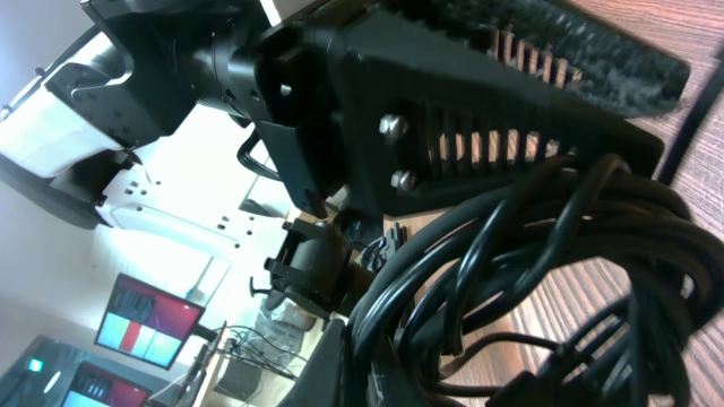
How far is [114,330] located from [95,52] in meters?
1.96

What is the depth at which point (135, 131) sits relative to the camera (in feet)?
0.67

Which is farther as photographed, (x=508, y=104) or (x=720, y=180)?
(x=720, y=180)

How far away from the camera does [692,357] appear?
185 mm

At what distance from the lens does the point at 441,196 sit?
0.363 feet

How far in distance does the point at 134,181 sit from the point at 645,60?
1.415ft

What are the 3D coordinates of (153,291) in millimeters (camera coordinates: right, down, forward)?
(-949, 411, 1686)

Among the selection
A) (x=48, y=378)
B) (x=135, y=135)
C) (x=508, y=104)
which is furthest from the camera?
(x=48, y=378)

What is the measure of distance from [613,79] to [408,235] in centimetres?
45.4

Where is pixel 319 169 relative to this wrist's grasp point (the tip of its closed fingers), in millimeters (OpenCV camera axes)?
(-12, -46, 24)

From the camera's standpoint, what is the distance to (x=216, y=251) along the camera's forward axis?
36.7cm

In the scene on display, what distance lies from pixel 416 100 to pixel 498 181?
34mm

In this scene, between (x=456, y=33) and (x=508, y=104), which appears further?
(x=456, y=33)

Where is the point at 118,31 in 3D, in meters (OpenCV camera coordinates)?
(-0.112, -0.080, 0.170)

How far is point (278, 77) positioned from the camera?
103 mm

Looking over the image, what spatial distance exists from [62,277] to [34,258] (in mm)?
258

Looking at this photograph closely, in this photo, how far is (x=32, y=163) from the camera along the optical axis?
1.021ft

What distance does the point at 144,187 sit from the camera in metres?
0.39

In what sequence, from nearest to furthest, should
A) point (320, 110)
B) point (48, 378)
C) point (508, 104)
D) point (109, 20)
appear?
point (508, 104) → point (320, 110) → point (109, 20) → point (48, 378)

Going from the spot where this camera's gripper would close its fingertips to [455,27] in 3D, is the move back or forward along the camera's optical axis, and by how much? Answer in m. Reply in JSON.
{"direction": "forward", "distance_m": 0.025}

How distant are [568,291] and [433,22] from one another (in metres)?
0.23

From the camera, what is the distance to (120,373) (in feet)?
8.61

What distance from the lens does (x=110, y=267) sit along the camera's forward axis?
3005 mm

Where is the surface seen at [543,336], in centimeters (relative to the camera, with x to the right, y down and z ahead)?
(13.5, 9.7, 26.5)

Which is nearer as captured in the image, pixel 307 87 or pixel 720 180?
pixel 307 87

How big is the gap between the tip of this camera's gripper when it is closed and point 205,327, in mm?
1971

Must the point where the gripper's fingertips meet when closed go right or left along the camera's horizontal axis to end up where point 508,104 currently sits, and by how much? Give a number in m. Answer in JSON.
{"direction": "right", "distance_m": 0.036}
